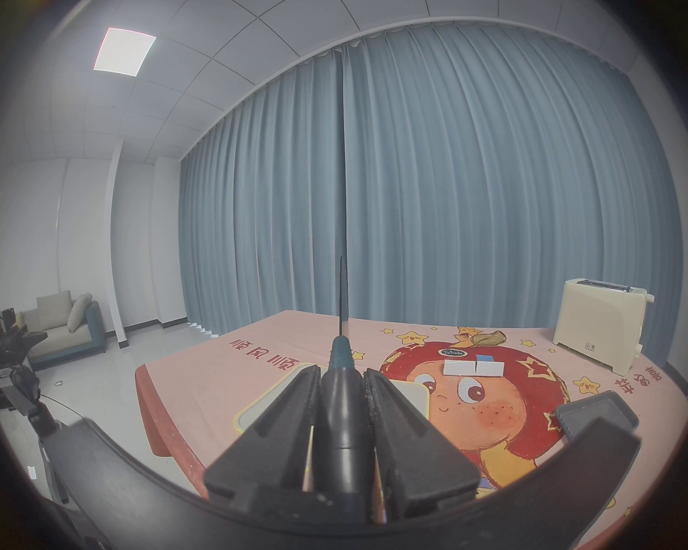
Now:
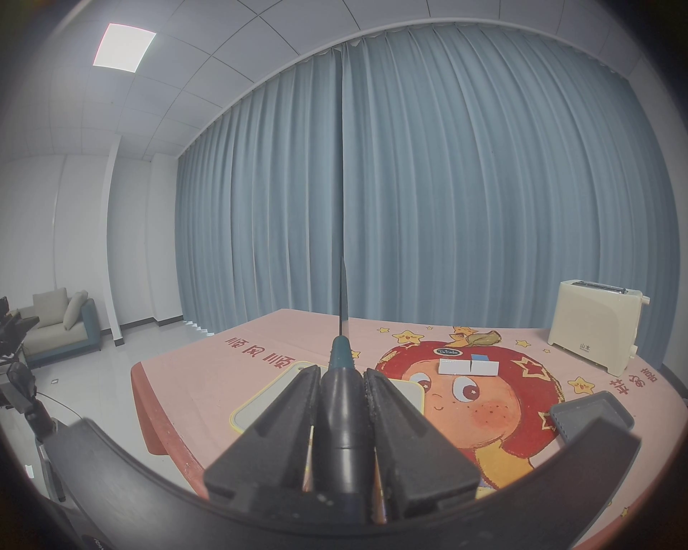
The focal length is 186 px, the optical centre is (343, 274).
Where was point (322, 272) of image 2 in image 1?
[325, 273]
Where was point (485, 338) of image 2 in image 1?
[490, 338]
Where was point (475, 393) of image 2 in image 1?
[480, 394]
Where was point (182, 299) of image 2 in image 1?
[186, 301]
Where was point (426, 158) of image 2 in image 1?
[428, 158]
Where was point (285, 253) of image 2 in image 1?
[288, 254]
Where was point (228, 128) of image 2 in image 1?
[230, 130]
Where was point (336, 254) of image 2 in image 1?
[339, 255]
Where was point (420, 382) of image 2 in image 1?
[425, 384]
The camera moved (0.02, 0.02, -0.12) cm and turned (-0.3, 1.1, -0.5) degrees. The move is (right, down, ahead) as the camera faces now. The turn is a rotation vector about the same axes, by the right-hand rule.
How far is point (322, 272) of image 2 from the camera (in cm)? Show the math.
Match in image 1: (325, 273)
Lens distortion: small
Corrected for the turn = (325, 273) rotated by (0.3, -1.1, 0.5) degrees = (321, 272)
Parallax in x = 321 − 322 = -1 px, too small to triangulate
Estimated depth ≈ 121.9 cm
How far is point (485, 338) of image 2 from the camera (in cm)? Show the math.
Match in image 1: (490, 338)
Lens distortion: too large to triangulate
Estimated depth ≈ 40.2 cm
